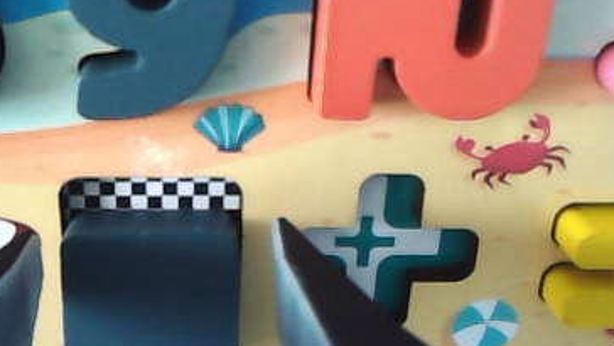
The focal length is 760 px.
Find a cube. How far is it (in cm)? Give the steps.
Pixel: (149, 301)
Endpoints: (63, 302), (238, 302)
Size in pixels = 238 - 63 = 175 px
Actual size ≈ 3.2 cm
Distance from the camera = focal length · actual size / size in pixels = 760 · 3.2 / 175 = 13.9 cm
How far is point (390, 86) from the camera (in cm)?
13.5
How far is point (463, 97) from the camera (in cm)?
12.8
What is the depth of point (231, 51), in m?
0.132
